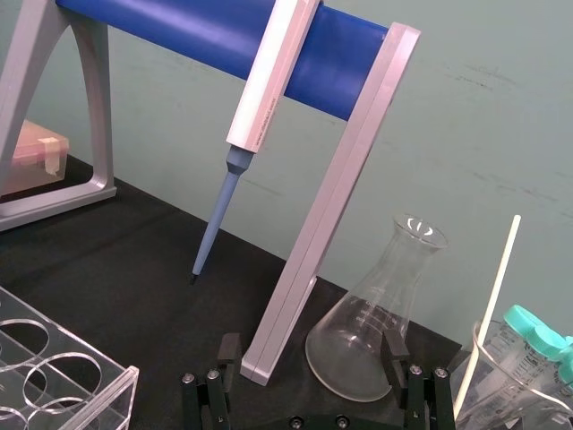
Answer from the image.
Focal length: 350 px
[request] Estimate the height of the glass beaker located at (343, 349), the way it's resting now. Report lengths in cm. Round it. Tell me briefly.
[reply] Its top is 15 cm up.
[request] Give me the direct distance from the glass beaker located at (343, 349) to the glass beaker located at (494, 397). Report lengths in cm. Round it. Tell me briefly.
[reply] ~11 cm
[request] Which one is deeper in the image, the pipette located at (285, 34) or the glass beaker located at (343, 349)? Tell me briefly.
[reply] the glass beaker
